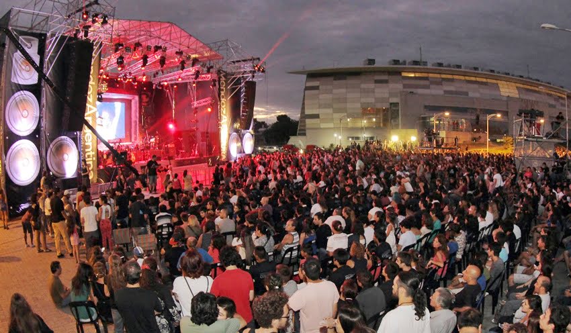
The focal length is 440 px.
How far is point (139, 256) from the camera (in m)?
6.410
